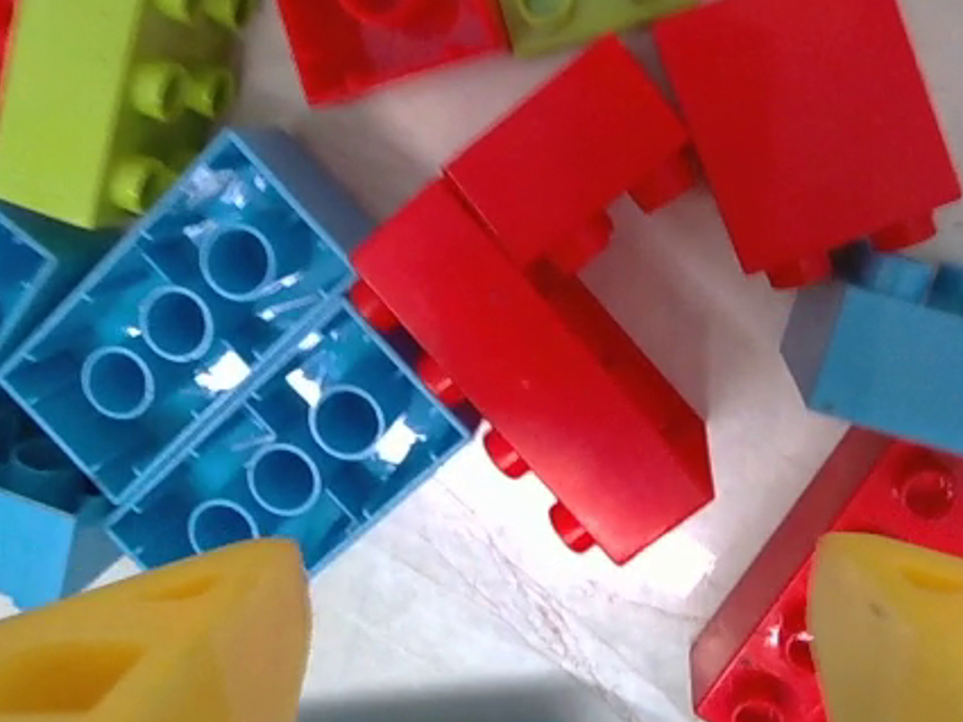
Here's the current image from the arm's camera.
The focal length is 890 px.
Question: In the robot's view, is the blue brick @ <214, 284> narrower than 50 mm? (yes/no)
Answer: Yes.

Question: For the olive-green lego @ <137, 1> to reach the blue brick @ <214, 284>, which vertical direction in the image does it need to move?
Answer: Down.

